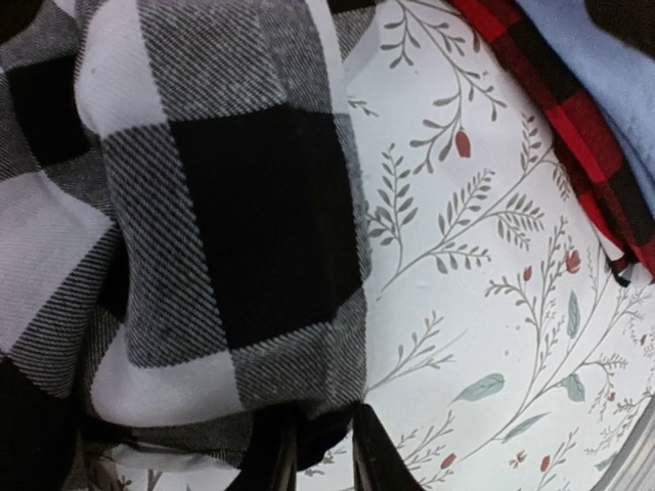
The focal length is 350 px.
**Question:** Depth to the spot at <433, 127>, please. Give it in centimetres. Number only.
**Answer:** 12.2

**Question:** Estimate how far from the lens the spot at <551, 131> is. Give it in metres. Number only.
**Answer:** 0.135

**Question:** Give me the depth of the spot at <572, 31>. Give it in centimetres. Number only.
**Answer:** 9.6

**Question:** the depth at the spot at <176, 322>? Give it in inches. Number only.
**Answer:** 2.2

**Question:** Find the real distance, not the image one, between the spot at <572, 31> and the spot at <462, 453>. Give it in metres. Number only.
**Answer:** 0.180

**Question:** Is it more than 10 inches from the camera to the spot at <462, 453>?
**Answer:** no

